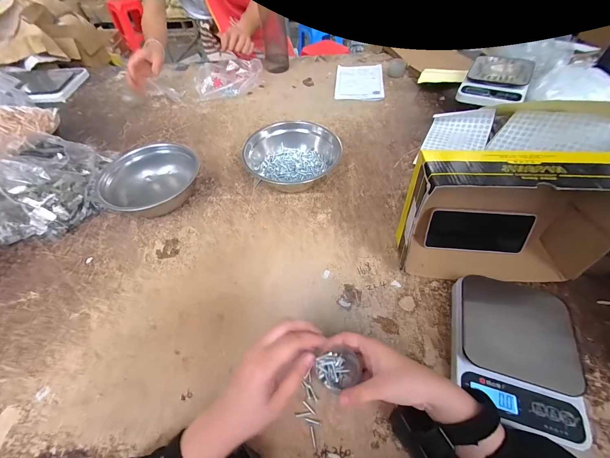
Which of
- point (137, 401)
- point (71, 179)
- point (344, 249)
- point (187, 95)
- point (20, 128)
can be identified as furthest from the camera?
point (187, 95)

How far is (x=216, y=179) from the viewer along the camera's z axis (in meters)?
0.648

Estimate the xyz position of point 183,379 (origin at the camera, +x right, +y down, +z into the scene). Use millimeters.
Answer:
(-171, 213, 390)

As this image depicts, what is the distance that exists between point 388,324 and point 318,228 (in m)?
0.218

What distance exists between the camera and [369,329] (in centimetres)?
42.2

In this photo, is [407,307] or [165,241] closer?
[407,307]

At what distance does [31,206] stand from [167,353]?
1.337ft

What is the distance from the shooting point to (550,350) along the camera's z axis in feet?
1.247

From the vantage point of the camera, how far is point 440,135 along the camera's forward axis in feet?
2.337

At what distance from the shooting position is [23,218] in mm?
534

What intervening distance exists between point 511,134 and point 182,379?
82.0cm

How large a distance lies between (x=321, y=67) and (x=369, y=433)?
1050 mm

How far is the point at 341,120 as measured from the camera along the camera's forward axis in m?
0.783

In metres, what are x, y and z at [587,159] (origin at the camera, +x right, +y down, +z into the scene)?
(0.376, -0.092, 0.367)

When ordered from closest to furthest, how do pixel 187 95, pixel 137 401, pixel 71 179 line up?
pixel 137 401, pixel 71 179, pixel 187 95

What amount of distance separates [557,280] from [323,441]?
1.475 ft

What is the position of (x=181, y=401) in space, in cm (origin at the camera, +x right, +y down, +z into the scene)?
(-16.8, 23.3, 37.3)

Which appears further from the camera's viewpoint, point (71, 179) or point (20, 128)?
point (20, 128)

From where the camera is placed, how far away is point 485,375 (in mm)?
360

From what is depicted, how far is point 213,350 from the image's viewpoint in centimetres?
41.7

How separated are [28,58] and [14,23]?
0.307 m

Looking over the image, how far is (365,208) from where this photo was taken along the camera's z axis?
0.570 m

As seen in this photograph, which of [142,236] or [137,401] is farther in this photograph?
[142,236]
